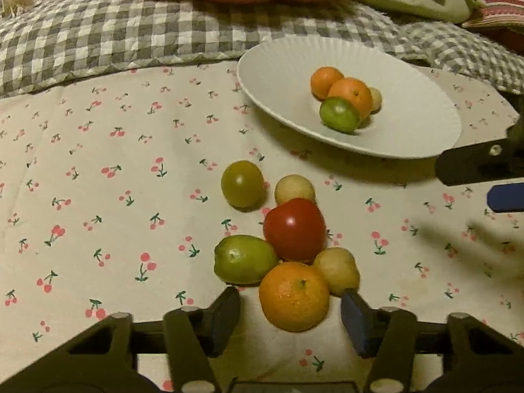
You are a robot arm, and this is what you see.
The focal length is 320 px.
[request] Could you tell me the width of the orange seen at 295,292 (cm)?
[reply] About 3.5 cm.
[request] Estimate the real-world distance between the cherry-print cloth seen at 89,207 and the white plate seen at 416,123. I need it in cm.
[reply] About 28.9 cm.
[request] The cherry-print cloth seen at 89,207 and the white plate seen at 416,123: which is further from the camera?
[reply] The white plate.
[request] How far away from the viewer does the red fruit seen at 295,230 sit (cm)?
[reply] About 17.9 cm.
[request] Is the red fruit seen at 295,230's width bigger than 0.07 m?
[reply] No.
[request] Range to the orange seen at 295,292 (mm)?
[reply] About 148 mm.
